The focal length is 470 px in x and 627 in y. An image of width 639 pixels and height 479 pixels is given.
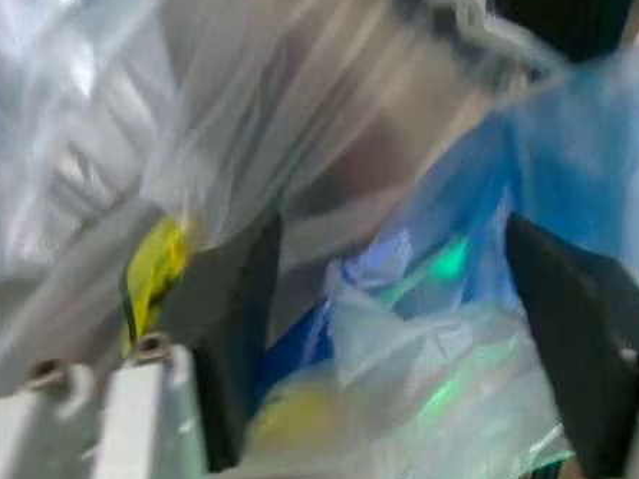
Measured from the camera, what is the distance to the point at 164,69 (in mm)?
172

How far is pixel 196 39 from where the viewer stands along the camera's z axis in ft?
0.556

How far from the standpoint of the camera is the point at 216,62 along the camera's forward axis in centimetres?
17.3

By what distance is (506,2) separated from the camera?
13.2 centimetres

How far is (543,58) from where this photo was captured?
0.440ft
